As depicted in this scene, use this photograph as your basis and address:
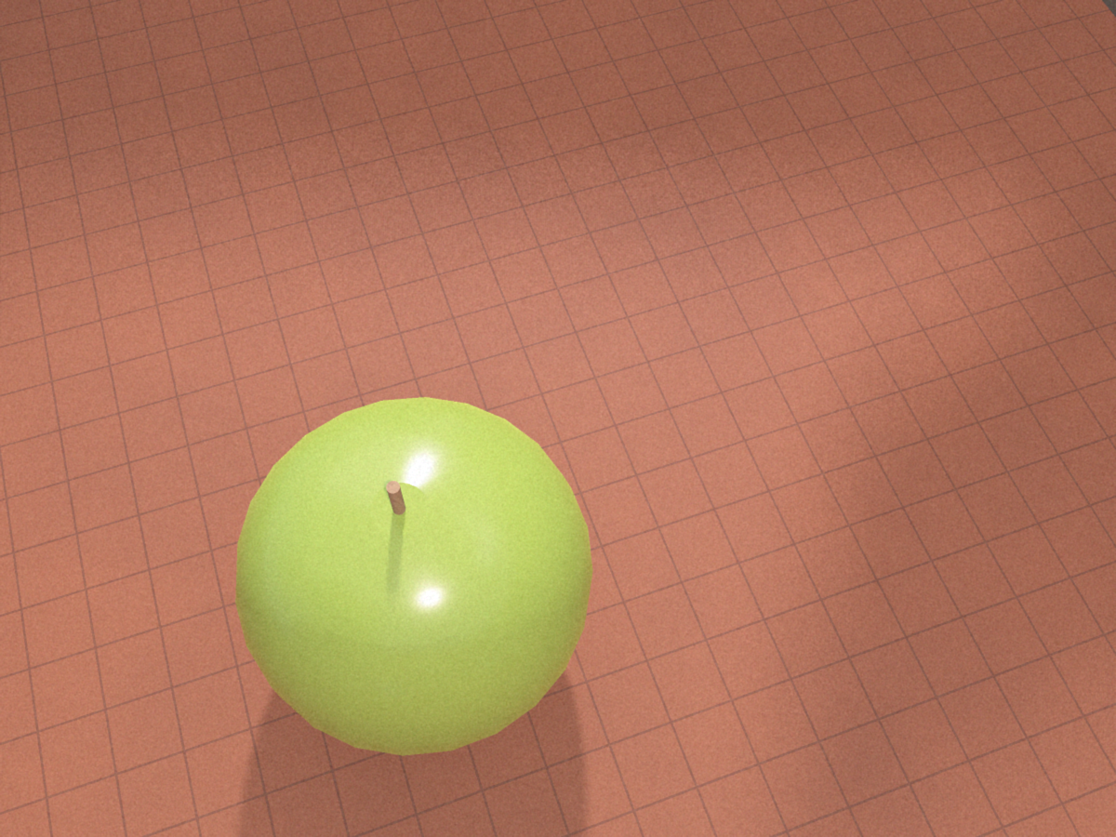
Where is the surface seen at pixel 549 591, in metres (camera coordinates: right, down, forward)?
(-0.002, 0.034, 0.214)

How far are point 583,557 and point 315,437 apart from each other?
0.198 ft

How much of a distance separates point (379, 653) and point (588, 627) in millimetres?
79

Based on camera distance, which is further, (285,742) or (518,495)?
(285,742)

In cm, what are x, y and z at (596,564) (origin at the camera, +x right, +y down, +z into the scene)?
(1.0, 3.7, 27.7)

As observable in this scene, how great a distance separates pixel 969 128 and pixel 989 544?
141 millimetres

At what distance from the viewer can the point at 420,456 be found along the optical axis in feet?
0.703

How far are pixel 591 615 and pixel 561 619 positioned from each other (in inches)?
2.12

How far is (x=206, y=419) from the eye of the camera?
29.4cm

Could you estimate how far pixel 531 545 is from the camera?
0.213m

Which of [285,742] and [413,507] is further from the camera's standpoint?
[285,742]

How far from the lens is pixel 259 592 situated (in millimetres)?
212

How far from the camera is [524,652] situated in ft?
0.696

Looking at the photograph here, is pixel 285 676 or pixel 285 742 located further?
pixel 285 742

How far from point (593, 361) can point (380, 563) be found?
0.387 ft

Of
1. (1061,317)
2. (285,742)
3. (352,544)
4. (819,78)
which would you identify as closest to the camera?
(352,544)

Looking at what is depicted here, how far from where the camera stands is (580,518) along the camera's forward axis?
0.761 feet

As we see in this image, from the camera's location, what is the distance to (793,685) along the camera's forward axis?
264mm

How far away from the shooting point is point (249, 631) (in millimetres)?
218

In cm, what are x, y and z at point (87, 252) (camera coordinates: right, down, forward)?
(-13.7, -4.8, 31.9)

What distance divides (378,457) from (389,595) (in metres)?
0.028

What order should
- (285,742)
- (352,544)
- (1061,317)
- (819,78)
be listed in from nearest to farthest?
(352,544), (285,742), (1061,317), (819,78)

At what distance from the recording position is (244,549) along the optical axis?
0.221 m
